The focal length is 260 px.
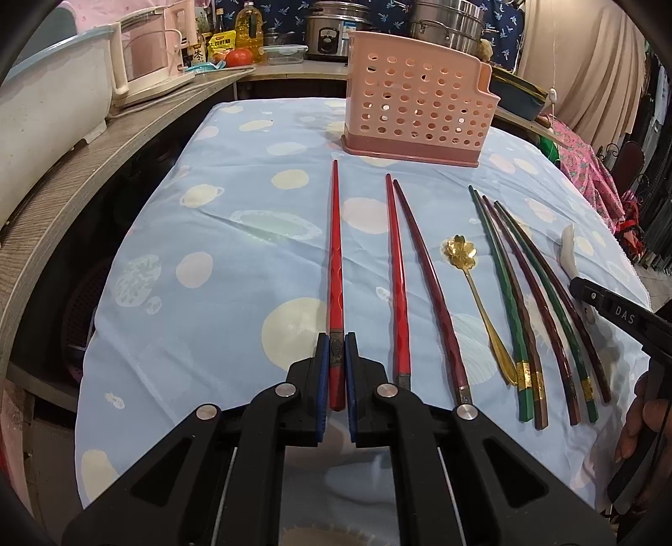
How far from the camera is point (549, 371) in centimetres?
12.7

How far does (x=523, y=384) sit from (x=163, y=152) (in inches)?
25.21

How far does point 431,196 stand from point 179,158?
1.045ft

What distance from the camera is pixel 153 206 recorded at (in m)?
0.213

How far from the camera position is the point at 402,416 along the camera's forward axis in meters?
0.059

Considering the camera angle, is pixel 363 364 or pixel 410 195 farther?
pixel 410 195

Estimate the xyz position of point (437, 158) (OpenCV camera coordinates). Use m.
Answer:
(0.124, -0.141, 0.280)

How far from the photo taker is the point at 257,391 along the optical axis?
12.0 centimetres

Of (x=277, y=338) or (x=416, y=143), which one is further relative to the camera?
(x=416, y=143)

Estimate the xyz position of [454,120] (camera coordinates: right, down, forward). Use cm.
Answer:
(13.7, -17.6, 24.0)

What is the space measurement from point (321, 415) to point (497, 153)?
1.508 ft

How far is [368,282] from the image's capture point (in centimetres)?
16.6

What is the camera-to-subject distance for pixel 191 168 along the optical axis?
0.249m

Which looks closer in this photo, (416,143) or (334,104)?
(416,143)

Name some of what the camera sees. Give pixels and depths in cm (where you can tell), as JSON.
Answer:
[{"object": "dark red chopstick", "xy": [436, 288], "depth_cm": 16.2}, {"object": "pink perforated utensil holder", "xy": [415, 106], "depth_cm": 22.8}, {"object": "gold flower spoon", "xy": [459, 253], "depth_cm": 18.4}, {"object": "wooden counter", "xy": [63, 188]}, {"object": "pink kettle", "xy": [154, 45]}]

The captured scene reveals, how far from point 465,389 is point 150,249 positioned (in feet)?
0.811

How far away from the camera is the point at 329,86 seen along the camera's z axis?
0.570 meters

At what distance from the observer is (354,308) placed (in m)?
0.154
